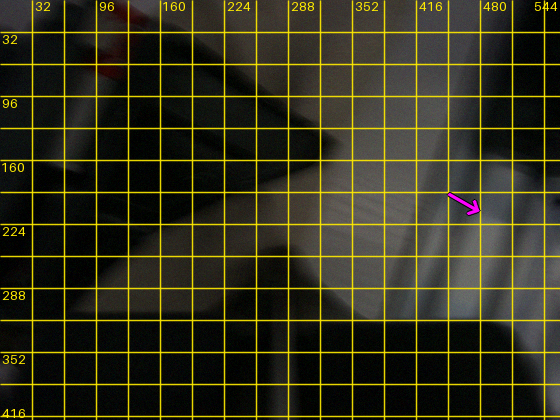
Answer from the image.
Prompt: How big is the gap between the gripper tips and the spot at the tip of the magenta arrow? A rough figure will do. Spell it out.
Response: One hundred three millimetres.

